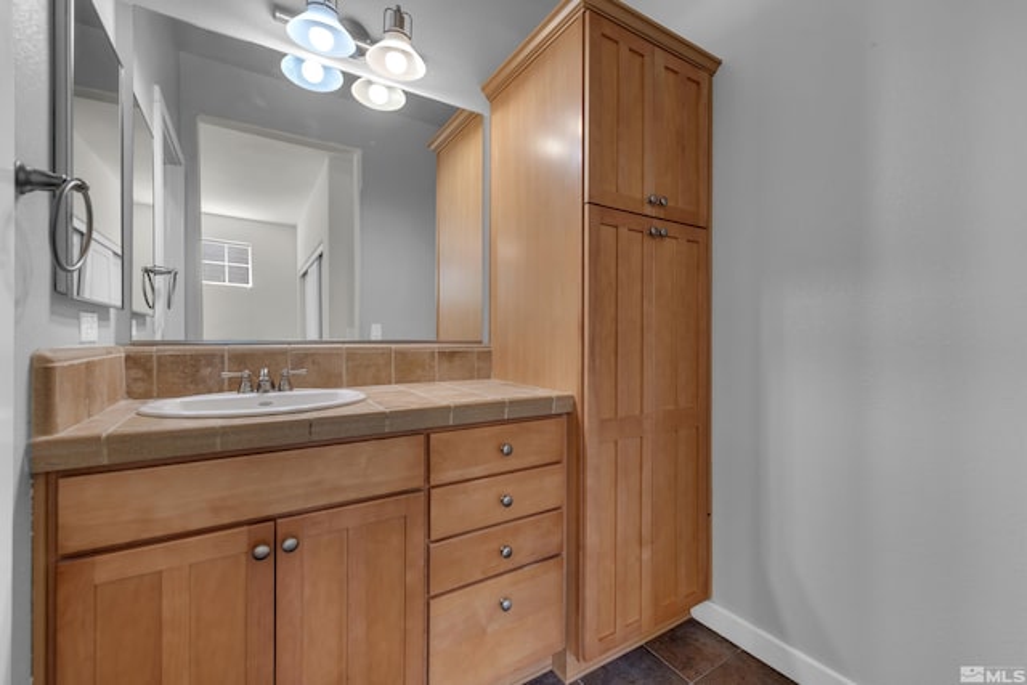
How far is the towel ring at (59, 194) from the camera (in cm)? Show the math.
Edges: (20, 162), (77, 272)
Actual span ≈ 22.3 cm
Span in pixels = √((77 − 20)² + (272 − 162)²) = 124 px
Focal length ≈ 420 px
Distance = focal length × actual span / span in pixels = 420 × 22.3 / 124 = 75.5 cm
